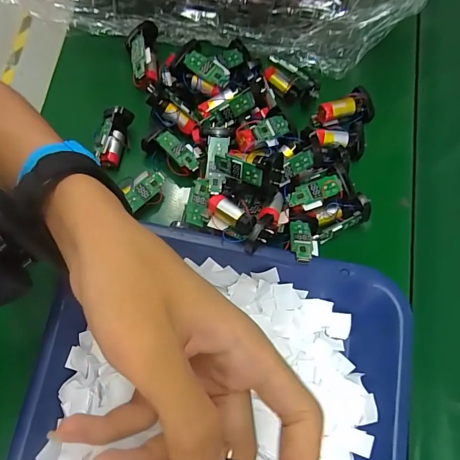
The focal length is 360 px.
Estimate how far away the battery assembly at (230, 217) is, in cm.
26.6
